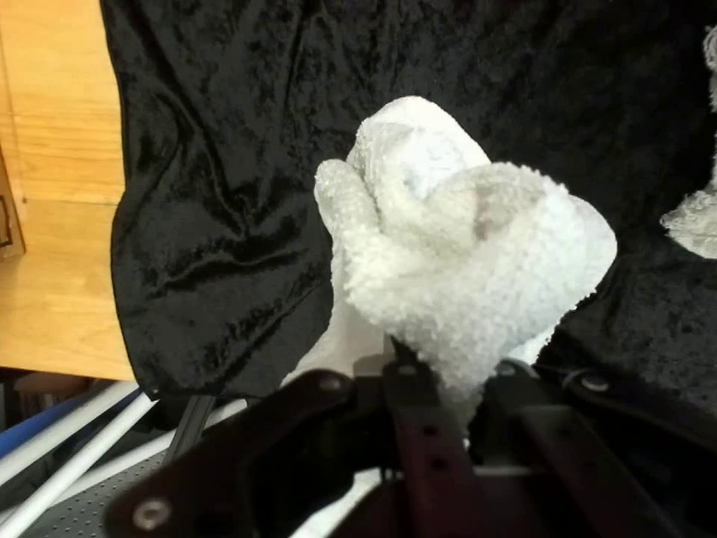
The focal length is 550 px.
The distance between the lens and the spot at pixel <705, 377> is 40.3 cm.
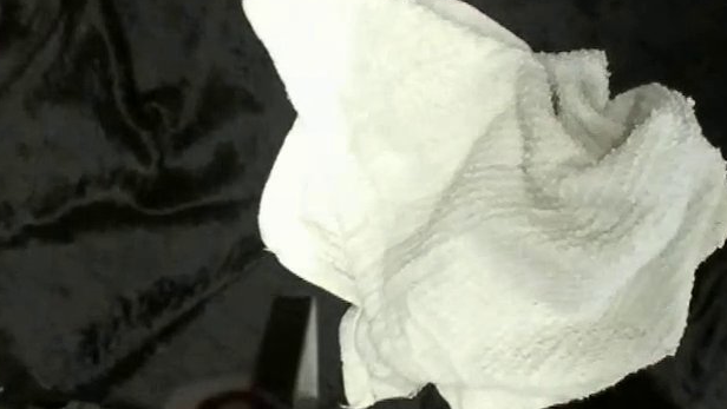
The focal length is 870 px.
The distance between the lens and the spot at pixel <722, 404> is 40.4 cm.
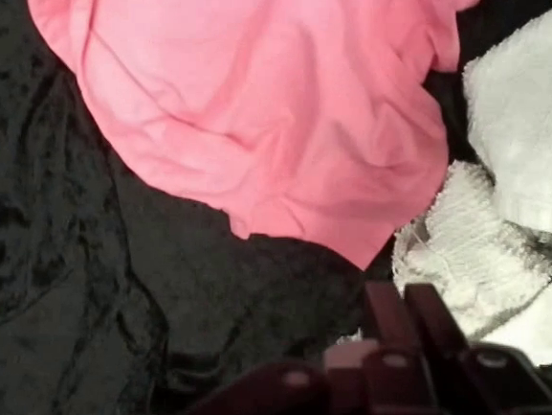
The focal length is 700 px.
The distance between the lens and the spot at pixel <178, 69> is 42.9 cm.
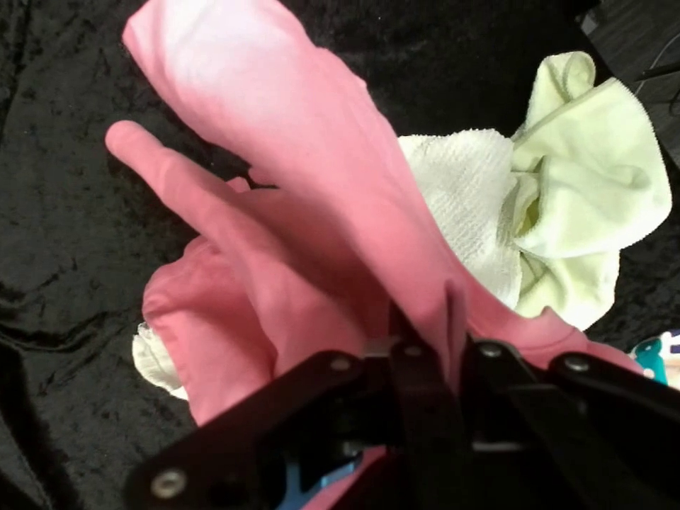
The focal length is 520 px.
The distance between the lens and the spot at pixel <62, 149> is 39.2 cm.
